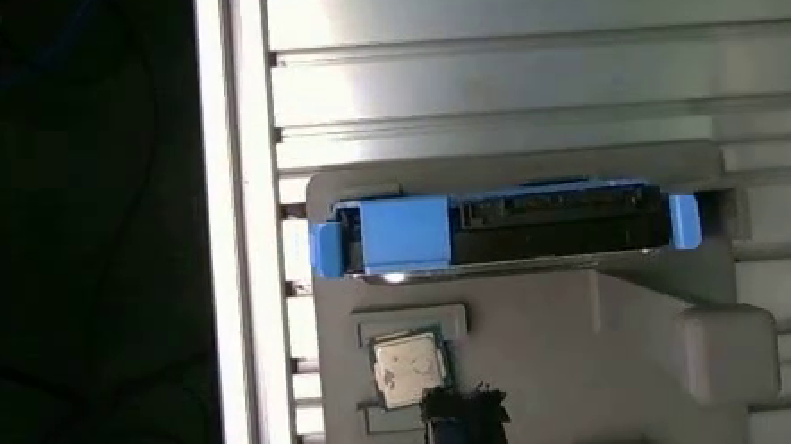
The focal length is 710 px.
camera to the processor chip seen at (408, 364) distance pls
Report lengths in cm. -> 34.6 centimetres
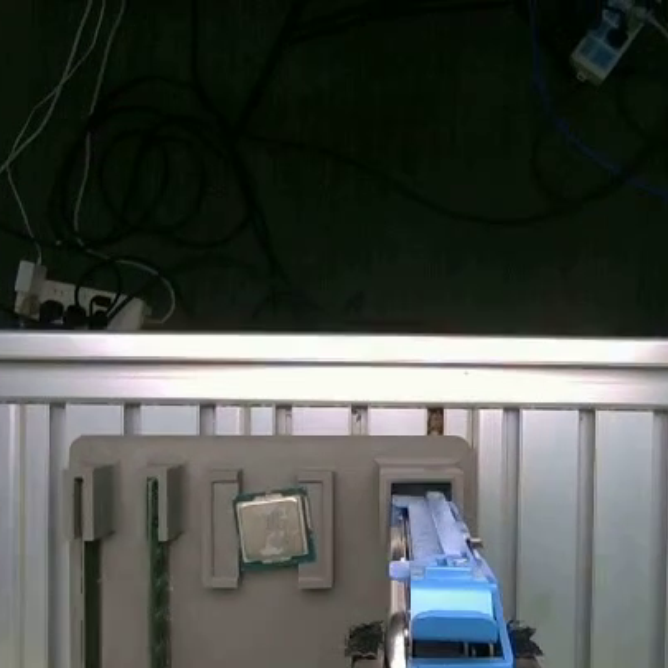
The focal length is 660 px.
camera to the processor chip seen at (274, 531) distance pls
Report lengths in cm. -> 32.2 centimetres
